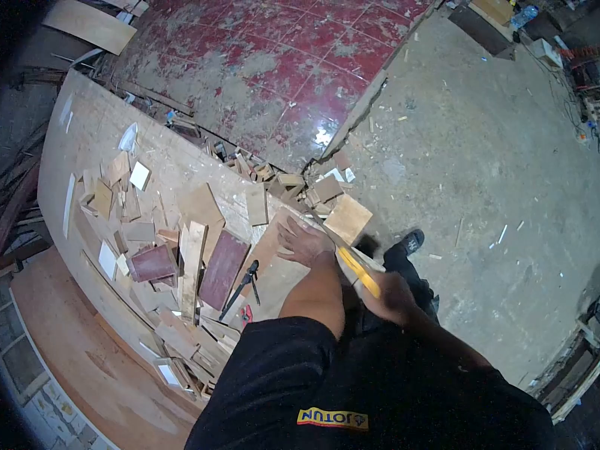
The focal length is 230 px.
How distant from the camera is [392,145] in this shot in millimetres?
1189

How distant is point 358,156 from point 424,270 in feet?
2.777

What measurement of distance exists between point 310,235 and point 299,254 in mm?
59

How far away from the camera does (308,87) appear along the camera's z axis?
1.098m

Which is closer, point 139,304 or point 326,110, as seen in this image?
point 139,304

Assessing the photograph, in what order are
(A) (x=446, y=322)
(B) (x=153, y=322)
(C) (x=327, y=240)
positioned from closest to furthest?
1. (C) (x=327, y=240)
2. (B) (x=153, y=322)
3. (A) (x=446, y=322)

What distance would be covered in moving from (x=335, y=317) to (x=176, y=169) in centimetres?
66.8

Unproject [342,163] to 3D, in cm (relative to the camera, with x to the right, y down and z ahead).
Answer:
(23.6, -34.8, 126.0)

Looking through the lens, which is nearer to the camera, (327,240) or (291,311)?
(291,311)

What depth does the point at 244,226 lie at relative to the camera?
0.664 metres

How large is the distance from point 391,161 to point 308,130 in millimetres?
509

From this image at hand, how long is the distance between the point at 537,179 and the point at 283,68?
2014 mm

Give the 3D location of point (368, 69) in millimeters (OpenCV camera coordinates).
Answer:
(345, -852, 1008)

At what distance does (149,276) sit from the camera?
2.191 feet

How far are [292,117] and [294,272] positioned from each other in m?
0.879

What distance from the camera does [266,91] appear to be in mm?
1138

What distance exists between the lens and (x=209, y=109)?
3.979ft

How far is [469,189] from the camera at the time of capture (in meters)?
1.165

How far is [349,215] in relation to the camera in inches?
23.36

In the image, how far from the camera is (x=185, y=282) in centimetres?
68.9

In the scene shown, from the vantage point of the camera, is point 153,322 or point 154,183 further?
point 153,322

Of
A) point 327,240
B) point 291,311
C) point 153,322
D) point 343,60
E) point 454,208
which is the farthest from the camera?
point 454,208

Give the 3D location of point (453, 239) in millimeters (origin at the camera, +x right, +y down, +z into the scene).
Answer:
(971, 85, 1237)
